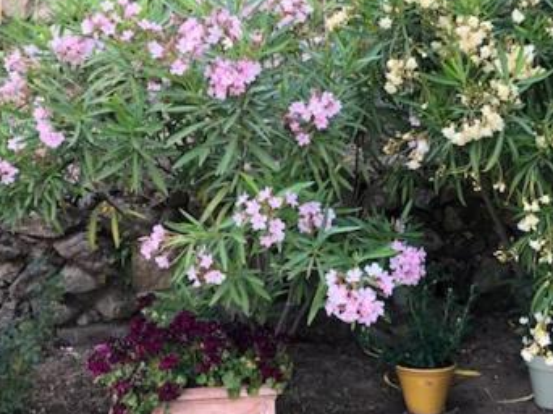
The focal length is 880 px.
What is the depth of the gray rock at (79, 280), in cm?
402.7
